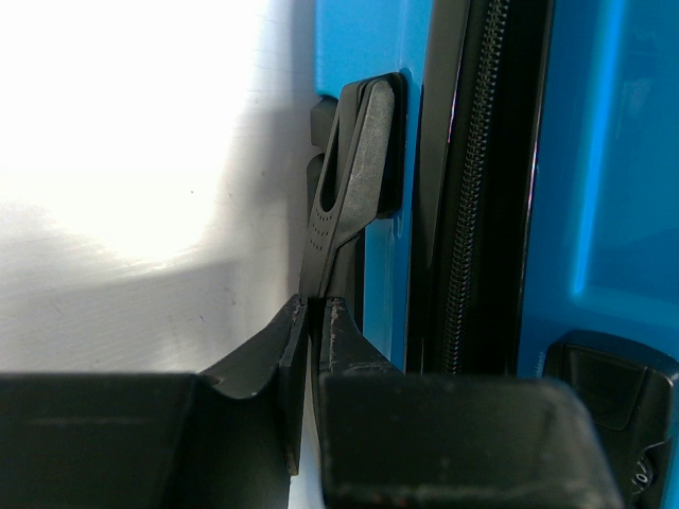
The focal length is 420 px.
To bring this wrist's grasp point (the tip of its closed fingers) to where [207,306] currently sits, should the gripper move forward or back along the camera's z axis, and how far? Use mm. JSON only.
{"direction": "forward", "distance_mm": 53}

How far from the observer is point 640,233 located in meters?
0.101

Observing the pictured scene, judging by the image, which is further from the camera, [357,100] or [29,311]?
[29,311]

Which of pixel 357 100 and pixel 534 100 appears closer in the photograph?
pixel 534 100

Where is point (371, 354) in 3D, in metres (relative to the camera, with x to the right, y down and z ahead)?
(0.009, 0.021, 0.091)

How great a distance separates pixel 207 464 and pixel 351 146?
0.104 metres

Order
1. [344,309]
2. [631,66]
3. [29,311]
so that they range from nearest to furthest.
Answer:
1. [631,66]
2. [344,309]
3. [29,311]

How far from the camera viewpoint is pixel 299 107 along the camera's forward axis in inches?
8.10

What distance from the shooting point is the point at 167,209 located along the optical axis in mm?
180

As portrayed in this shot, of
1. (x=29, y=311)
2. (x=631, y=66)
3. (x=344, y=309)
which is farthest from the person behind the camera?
(x=29, y=311)

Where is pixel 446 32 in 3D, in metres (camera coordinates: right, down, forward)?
(0.029, -0.058, 0.106)

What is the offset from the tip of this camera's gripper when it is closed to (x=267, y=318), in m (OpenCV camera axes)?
(-0.029, 0.016, 0.076)

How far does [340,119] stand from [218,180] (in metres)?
0.075

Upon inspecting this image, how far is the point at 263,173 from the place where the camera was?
0.666ft

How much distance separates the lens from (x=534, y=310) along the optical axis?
114 millimetres

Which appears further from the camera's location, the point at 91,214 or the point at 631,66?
the point at 91,214

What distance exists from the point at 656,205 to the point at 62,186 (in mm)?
189

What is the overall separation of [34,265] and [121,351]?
0.051 m

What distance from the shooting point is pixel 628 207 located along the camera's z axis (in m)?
0.102

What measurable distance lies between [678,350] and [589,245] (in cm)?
3.2

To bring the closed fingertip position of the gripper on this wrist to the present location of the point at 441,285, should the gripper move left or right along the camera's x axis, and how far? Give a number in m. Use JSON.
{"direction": "right", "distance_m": 0.036}

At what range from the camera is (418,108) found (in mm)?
126

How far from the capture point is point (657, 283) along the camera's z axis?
0.332ft

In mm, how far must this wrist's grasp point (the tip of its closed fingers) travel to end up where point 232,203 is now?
77

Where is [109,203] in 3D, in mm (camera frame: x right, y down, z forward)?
(-89, -22, 166)

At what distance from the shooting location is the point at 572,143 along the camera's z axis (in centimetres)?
10.4

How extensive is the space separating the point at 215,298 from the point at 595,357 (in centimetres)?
15.9
